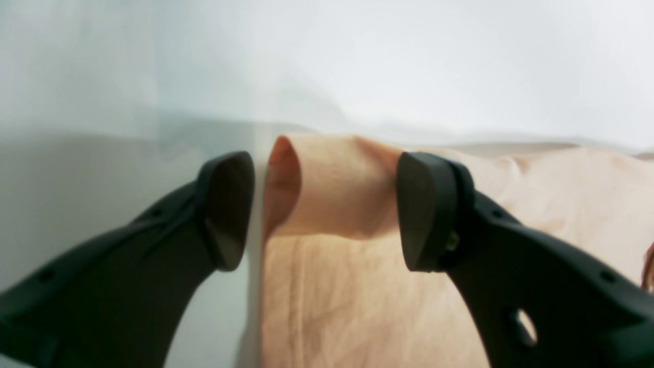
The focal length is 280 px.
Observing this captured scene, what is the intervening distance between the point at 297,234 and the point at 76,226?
81mm

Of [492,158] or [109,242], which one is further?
[492,158]

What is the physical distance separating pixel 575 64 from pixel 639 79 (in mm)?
82

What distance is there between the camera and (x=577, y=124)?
19.1 centimetres

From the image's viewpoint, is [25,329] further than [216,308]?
No

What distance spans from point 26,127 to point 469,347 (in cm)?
24.2

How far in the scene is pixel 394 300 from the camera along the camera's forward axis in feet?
0.492

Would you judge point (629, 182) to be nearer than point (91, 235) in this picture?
No

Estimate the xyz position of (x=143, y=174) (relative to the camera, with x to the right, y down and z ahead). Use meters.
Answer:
(-0.072, -0.005, 0.105)

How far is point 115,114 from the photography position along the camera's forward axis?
0.100m

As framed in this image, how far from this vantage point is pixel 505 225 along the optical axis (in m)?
0.067

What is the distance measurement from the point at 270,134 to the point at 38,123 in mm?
79

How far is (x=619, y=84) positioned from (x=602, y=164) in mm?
62

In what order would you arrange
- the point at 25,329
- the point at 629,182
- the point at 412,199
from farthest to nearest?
the point at 629,182 > the point at 412,199 > the point at 25,329

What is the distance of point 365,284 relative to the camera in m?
0.142

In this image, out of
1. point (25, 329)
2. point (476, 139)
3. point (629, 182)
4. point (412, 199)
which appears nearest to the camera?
point (25, 329)

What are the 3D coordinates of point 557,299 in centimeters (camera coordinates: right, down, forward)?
(4.5, 2.2, 5.4)

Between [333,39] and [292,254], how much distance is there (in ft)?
0.326

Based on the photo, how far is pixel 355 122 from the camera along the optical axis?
133mm

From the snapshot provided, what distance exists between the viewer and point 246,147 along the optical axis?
0.117 meters

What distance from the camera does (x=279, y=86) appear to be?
11.9 cm

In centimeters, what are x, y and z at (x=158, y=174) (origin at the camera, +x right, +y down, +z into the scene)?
(-6.7, -0.5, 10.6)

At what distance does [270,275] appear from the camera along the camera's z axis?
0.408ft
